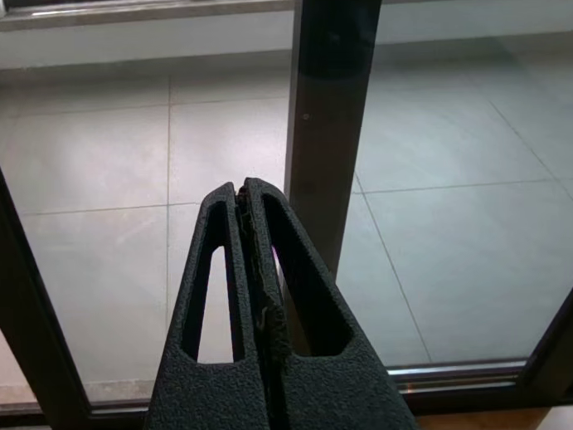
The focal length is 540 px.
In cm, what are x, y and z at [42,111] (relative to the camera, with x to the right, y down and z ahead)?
(-100.4, -42.6, 206.8)

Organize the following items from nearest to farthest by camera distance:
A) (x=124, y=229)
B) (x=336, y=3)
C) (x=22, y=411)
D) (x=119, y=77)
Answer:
(x=336, y=3) → (x=22, y=411) → (x=124, y=229) → (x=119, y=77)

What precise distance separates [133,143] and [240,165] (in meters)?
0.43

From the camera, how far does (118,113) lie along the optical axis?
2.10 meters

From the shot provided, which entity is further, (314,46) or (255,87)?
(255,87)

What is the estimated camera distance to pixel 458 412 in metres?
1.20

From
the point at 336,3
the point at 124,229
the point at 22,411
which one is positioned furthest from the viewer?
the point at 124,229

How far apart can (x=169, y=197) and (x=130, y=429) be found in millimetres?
876

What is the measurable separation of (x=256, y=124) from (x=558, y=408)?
1378mm

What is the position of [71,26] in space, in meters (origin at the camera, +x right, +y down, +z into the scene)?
(-0.951, -0.834, 2.242)

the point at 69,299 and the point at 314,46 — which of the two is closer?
the point at 314,46

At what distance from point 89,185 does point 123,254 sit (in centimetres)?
35.8

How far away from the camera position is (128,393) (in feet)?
4.03

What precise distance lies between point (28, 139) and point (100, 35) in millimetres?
643

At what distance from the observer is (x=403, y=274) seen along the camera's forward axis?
1338 mm

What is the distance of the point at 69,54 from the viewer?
232.6cm

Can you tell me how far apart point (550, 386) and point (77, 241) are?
1.30m

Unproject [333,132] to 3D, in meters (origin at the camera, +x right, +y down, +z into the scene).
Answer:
(0.055, -0.103, 0.690)

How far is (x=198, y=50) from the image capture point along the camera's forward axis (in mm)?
2429

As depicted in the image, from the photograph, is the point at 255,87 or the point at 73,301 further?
the point at 255,87

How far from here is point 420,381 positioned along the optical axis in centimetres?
118.4

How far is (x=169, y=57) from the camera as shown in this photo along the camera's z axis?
2419 mm

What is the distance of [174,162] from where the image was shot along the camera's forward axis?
1.95 metres
